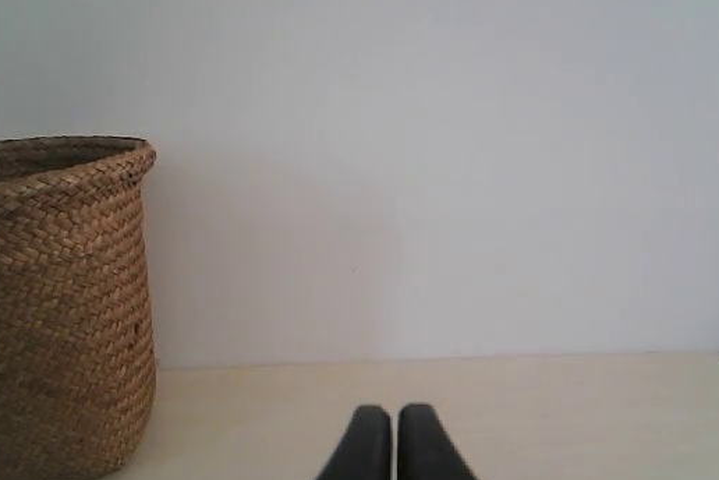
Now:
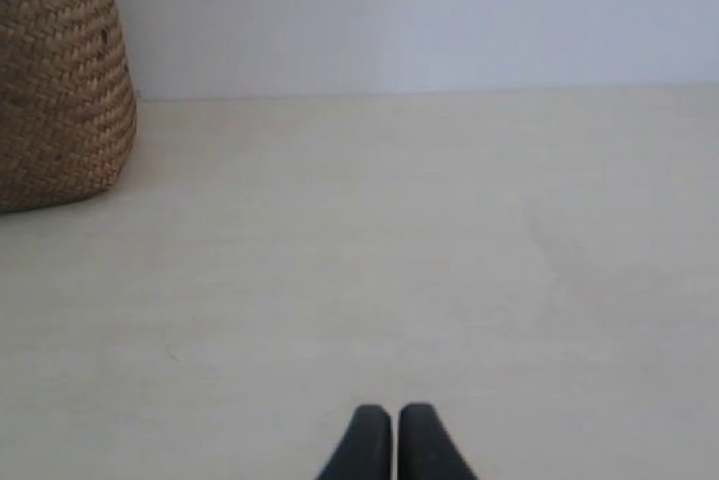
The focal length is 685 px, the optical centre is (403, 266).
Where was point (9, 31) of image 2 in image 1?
[54, 334]
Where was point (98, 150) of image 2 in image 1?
[117, 431]
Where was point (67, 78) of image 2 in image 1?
[99, 370]
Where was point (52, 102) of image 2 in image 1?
[82, 392]
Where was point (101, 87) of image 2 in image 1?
[128, 373]
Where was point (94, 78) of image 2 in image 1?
[123, 367]
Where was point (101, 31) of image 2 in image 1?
[134, 324]
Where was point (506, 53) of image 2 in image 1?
[496, 325]
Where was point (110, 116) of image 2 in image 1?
[133, 398]
